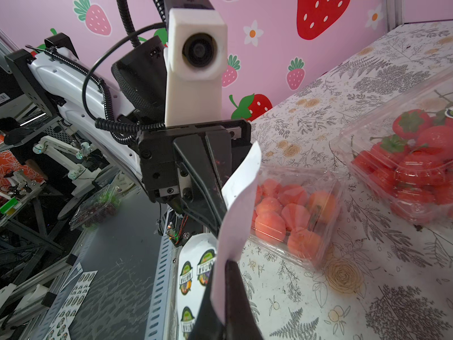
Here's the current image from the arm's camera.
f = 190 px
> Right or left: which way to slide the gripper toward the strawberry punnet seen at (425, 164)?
Right
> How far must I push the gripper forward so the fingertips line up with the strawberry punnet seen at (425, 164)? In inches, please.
About 5.0 in
